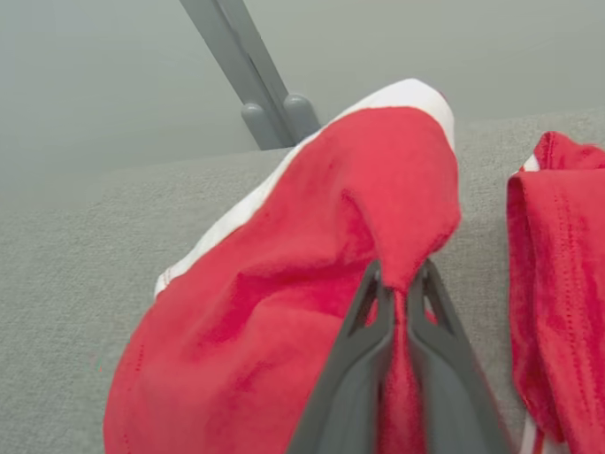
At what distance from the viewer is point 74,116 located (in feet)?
2.61

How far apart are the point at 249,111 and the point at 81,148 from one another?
350mm

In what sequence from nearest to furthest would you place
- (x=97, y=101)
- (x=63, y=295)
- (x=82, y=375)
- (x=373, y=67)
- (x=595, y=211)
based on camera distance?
1. (x=595, y=211)
2. (x=82, y=375)
3. (x=63, y=295)
4. (x=373, y=67)
5. (x=97, y=101)

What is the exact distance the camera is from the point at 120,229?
1.168ft

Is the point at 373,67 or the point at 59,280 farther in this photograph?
the point at 373,67

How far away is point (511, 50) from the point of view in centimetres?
51.1

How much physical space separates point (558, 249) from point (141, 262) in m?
0.26

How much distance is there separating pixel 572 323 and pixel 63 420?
0.26m

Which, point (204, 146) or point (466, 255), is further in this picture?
point (204, 146)

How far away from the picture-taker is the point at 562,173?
0.18 meters

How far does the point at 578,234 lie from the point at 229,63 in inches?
22.48

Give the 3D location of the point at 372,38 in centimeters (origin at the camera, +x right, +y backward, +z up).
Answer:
(9.0, -55.3, 24.0)

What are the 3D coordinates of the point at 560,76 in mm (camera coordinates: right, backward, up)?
(331, -518, 196)

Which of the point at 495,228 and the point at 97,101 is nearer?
the point at 495,228

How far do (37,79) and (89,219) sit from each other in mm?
490

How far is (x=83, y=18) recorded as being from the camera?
0.64 metres

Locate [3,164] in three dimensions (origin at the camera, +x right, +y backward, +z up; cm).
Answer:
(-57.0, -94.8, 12.1)

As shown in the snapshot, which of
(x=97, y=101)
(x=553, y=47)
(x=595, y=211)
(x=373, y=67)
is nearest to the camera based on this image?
(x=595, y=211)

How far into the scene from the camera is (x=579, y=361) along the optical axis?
13.7 cm

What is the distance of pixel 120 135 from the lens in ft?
2.64

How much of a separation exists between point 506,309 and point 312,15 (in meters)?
0.47

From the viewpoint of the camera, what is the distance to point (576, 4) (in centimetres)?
45.0

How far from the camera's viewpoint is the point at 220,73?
65.6 cm
